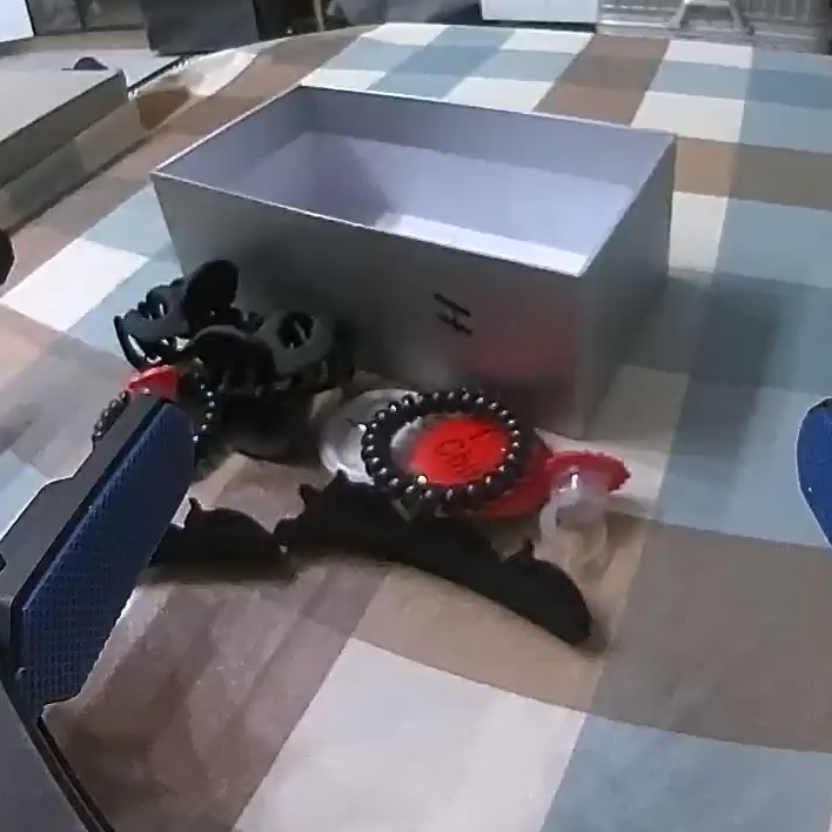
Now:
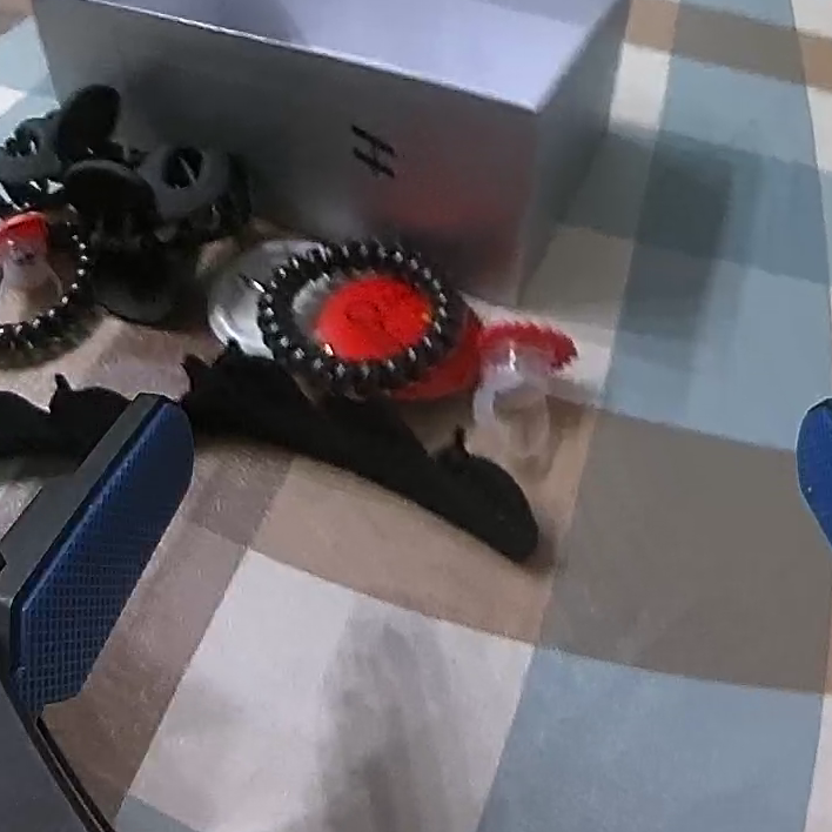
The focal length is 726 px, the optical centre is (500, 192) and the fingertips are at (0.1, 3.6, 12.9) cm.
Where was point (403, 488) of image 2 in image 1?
[478, 587]
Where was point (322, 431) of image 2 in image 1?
[413, 543]
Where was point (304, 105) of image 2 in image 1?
[395, 277]
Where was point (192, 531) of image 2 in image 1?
[303, 623]
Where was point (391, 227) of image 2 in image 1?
[474, 376]
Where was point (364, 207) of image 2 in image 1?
[450, 360]
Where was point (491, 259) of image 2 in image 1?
[559, 400]
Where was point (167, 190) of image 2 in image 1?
[283, 350]
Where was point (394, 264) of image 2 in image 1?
[477, 407]
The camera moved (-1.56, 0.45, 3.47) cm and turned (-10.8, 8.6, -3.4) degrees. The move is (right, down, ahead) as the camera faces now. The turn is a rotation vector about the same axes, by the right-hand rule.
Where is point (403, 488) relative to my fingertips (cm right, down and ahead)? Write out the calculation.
In image 1: (478, 587)
Lens distortion: too large to triangulate
Estimated depth ≈ 14.6 cm
Right of the camera ≈ -2.1 cm
Down from the camera ≈ 6.4 cm
Offset = (right, down, depth) − fingertips = (-2.1, 6.4, 14.6) − (0.1, 3.6, 12.9) = (-2.2, 2.8, 1.7) cm
Between the fingers? no
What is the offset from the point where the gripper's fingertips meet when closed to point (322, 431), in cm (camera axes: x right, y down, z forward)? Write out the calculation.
In image 1: (413, 543)
Lens distortion: too large to triangulate
Estimated depth ≈ 15.0 cm
Right of the camera ≈ -3.9 cm
Down from the camera ≈ 5.3 cm
Offset = (right, down, depth) − fingertips = (-3.9, 5.3, 15.0) − (0.1, 3.6, 12.9) = (-4.0, 1.7, 2.1) cm
Between the fingers? no
